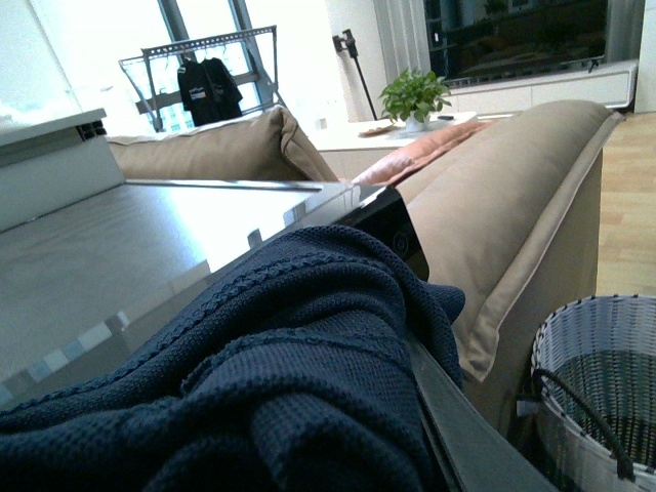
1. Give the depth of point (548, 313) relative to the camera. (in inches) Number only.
30
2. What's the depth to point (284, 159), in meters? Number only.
0.72
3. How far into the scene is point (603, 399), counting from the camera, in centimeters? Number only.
84
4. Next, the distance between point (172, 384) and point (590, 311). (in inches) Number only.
36
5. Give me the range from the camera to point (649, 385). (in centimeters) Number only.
79
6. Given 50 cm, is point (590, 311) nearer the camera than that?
No
